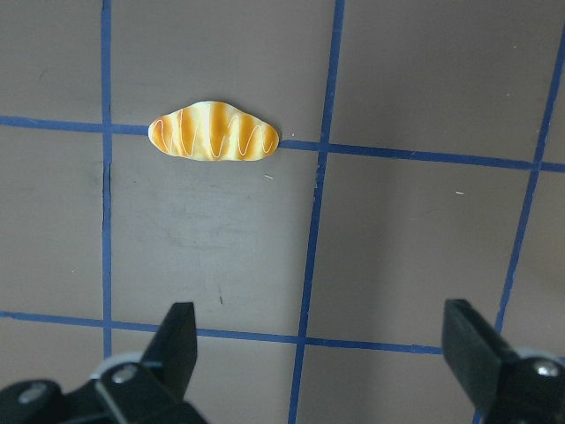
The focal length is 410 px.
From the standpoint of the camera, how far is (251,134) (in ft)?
1.40

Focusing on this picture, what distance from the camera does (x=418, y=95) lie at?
445 millimetres

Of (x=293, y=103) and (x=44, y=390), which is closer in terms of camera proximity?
(x=44, y=390)

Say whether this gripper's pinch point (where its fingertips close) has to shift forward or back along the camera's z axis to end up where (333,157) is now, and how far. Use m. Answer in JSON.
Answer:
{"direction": "forward", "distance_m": 0.302}

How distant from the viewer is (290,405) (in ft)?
1.76

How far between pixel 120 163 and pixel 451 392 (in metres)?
0.50

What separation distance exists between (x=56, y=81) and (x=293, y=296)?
0.36 meters

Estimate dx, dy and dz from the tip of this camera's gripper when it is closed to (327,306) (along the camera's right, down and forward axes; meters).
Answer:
(0.035, 0.078, 0.344)

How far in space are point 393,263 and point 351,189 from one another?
0.10 meters

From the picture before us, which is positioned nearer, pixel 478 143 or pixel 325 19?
pixel 325 19

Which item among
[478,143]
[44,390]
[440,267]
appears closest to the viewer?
[44,390]

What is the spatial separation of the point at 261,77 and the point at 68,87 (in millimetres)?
209

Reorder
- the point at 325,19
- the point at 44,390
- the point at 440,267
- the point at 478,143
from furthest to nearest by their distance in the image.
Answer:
the point at 440,267, the point at 478,143, the point at 325,19, the point at 44,390

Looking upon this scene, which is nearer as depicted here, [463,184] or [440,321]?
[463,184]

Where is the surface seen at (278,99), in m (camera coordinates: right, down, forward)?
(-0.012, -0.120, 0.446)

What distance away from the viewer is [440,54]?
435 mm

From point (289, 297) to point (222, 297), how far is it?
0.263ft

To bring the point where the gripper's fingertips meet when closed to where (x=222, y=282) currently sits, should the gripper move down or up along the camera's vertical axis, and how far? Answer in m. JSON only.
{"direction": "down", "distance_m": 0.048}

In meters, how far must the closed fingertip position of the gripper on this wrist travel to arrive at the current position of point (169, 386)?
0.07

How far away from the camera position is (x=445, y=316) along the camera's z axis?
14.3 cm

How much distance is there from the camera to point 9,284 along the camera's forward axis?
1.633 feet

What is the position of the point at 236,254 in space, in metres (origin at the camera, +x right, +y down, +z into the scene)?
(-0.063, 0.052, 0.488)

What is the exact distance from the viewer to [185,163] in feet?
1.52

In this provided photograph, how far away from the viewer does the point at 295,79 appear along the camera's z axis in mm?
441

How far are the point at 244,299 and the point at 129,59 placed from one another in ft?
0.98

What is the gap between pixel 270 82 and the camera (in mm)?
442

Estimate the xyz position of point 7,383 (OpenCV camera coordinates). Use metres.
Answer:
(-0.365, 0.224, 0.530)
